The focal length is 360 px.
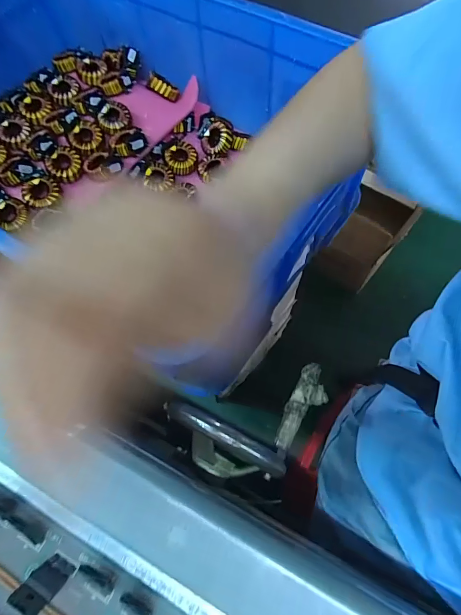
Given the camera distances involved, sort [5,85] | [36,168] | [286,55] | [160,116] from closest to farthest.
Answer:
[286,55], [36,168], [160,116], [5,85]

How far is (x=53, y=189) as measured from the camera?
1.699 ft

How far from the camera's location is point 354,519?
32.5 cm

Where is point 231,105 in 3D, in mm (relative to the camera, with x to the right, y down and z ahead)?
(1, -326, 583)

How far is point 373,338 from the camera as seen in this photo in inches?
40.74

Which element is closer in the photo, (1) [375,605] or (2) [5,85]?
(1) [375,605]

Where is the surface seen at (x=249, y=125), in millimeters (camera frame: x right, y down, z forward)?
(31, -297, 588)

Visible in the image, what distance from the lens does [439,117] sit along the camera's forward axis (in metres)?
0.180

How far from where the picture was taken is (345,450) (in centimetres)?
35.8

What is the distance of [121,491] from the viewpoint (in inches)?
7.63

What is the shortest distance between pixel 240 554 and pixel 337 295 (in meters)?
0.919

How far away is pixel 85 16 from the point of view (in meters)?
0.619

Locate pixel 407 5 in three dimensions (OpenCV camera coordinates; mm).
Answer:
(993, -1690, 2021)

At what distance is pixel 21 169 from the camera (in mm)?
522

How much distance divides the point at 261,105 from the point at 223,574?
573 millimetres

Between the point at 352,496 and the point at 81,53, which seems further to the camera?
the point at 81,53

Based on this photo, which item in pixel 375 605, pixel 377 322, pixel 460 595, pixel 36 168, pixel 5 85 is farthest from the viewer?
pixel 377 322

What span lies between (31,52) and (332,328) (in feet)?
3.041

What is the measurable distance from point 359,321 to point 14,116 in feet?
3.020

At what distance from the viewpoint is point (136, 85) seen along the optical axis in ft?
1.997

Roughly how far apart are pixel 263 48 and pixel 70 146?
30.5 cm

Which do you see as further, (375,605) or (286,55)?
(286,55)

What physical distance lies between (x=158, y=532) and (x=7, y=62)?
0.806m
